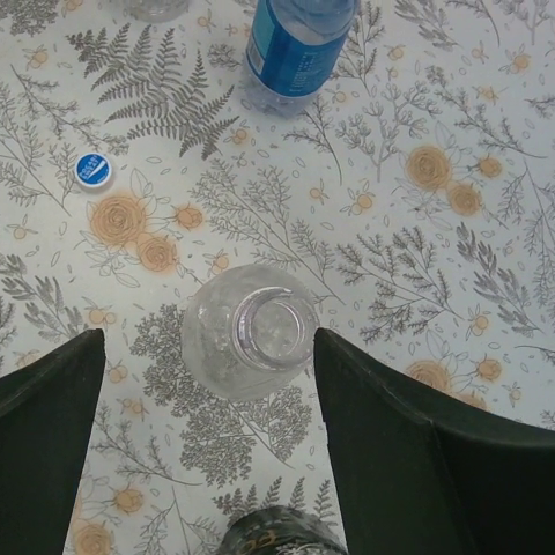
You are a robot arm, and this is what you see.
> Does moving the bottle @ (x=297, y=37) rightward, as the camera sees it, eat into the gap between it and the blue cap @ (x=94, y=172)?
No
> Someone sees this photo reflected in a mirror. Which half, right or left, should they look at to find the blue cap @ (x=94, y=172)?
Right
